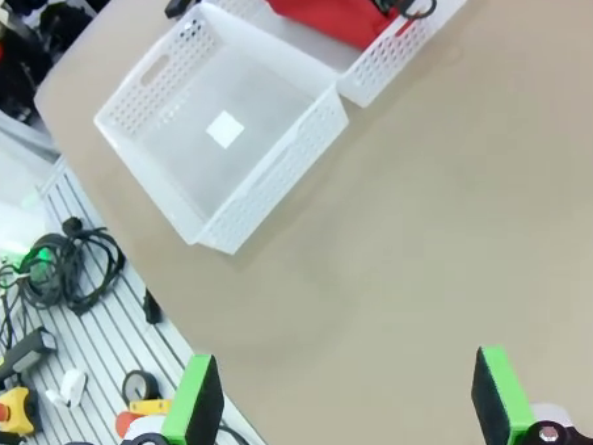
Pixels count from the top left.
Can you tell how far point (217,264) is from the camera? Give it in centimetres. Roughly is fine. Roughly 52cm.
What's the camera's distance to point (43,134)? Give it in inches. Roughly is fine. The camera is 88in from point (43,134).
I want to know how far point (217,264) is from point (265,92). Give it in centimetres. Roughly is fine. The distance is about 22cm.
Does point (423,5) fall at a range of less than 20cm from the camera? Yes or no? no
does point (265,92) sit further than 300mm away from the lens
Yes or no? yes
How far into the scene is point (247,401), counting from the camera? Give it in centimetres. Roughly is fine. Depth: 44cm.
